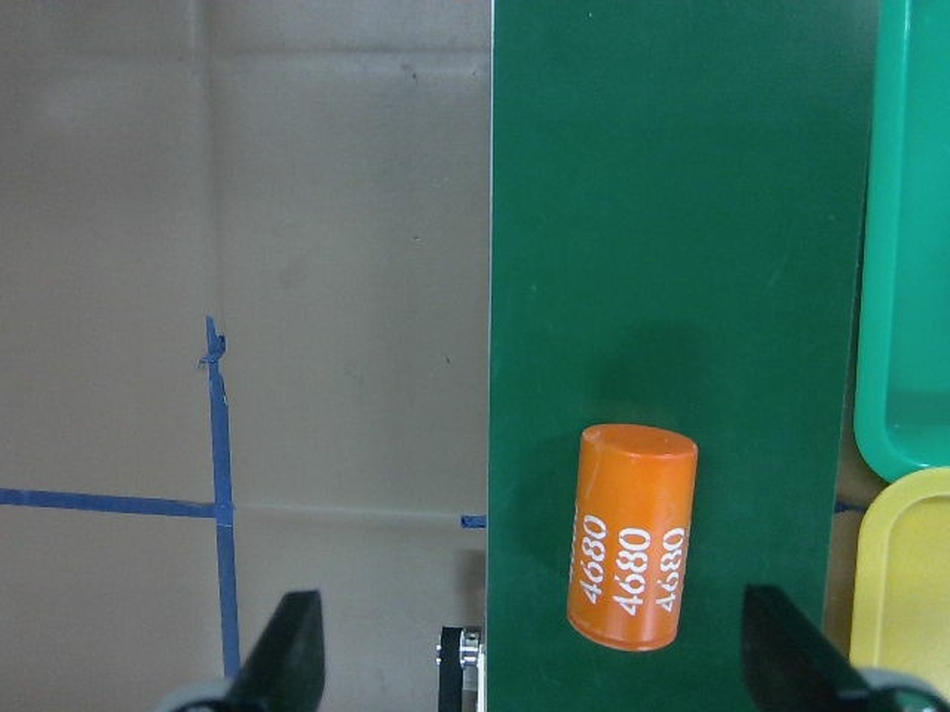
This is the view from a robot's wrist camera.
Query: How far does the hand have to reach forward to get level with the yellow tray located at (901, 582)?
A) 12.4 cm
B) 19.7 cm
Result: B
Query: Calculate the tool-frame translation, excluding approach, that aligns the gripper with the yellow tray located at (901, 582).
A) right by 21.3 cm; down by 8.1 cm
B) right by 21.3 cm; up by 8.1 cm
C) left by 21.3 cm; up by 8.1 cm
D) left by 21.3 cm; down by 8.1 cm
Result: A
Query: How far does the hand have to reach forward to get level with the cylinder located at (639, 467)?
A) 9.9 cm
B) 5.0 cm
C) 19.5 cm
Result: A
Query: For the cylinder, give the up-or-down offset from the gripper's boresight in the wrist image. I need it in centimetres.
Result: up by 0.7 cm
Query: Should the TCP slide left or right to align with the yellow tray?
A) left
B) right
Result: B
